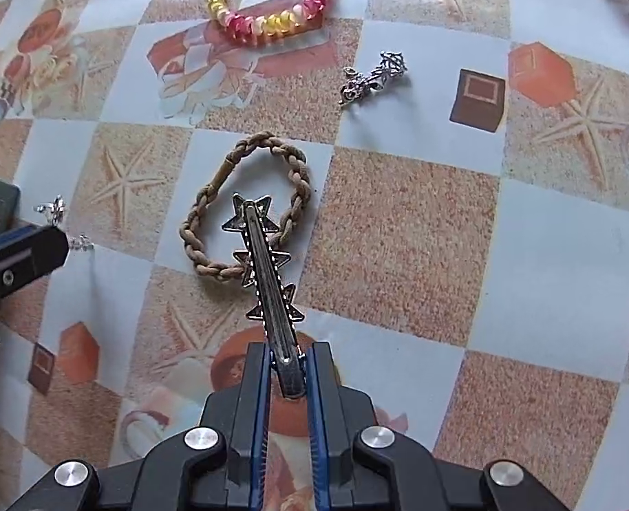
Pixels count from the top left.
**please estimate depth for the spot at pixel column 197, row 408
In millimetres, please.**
That's 162 mm.

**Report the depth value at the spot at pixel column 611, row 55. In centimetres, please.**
About 13.8 cm.

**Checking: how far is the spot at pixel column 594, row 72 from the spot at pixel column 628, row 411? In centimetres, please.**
About 13.7 cm, straight-line.

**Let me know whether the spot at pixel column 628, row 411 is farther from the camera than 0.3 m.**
nope

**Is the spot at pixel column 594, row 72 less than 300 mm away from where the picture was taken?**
yep

